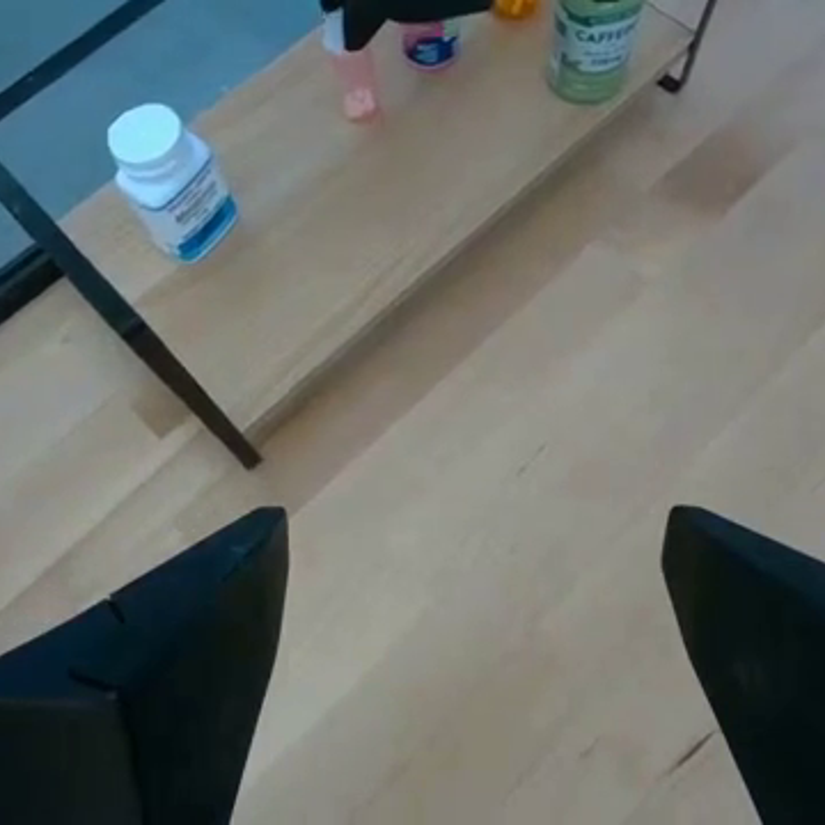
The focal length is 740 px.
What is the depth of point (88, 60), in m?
1.75
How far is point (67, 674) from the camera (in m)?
0.06
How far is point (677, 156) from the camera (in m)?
0.51
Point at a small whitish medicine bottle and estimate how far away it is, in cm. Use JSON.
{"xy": [173, 182], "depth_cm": 39.5}
